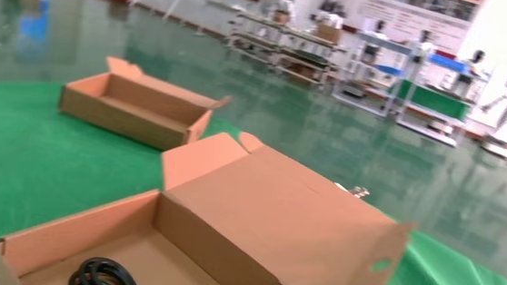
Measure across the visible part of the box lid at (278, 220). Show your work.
Real span ≈ 29.8 cm
Edge pixels: (162, 155), (386, 281)
Span in pixels = √((386 − 162)² + (281 − 155)²) = 257 px
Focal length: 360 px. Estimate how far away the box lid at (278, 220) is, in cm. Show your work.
Distance = focal length × real span ÷ span in pixels = 360 × 29.8 ÷ 257 = 41.7 cm
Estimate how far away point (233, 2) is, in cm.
664.2
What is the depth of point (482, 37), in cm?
514.7
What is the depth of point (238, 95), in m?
4.29
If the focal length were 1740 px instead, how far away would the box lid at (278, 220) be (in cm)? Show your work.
Distance = focal length × real span ÷ span in pixels = 1740 × 29.8 ÷ 257 = 201.8 cm
